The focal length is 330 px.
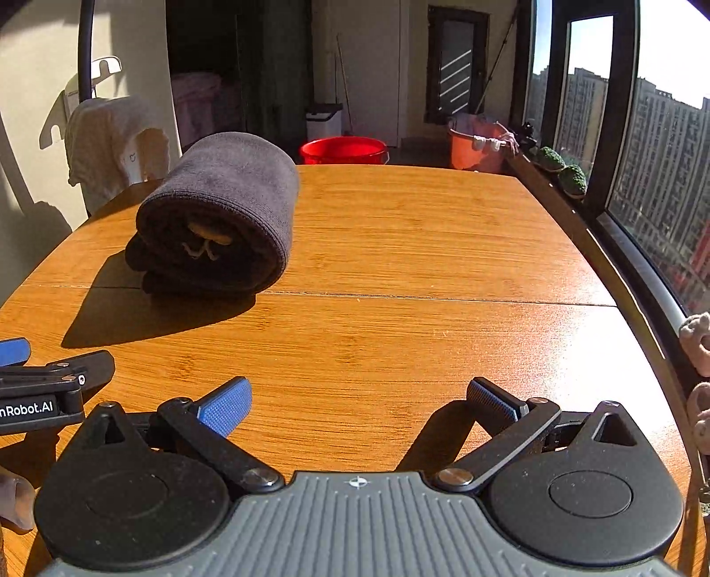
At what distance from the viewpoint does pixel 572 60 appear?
1.09m

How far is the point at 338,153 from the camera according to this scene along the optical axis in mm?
1307

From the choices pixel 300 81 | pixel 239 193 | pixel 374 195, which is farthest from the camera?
pixel 300 81

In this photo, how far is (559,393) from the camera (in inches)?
5.89

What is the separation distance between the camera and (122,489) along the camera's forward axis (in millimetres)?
42

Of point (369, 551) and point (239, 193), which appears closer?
point (369, 551)

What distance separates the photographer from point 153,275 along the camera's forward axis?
0.654 feet

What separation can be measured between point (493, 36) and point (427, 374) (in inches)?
100.98

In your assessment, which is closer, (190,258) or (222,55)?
(190,258)

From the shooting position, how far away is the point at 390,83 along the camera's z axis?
199.0 cm

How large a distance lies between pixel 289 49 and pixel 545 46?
170.8 cm

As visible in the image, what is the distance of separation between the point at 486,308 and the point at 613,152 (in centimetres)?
121.5

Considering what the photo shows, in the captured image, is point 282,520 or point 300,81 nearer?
point 282,520

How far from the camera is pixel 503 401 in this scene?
0.10 m

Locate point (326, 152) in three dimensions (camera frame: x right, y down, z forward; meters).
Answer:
(-0.134, -0.626, 1.292)

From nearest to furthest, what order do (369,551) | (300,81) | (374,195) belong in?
1. (369,551)
2. (374,195)
3. (300,81)

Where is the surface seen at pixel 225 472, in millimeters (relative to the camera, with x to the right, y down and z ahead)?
(-26, 34, 56)

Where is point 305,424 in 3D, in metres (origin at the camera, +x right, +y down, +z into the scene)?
(-0.024, 0.055, 0.142)

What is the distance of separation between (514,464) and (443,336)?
0.415 ft

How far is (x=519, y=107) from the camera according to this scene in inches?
73.99

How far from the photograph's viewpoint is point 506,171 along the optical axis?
176.5 cm

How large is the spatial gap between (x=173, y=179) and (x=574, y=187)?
4.719 feet

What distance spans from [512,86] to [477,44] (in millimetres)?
400
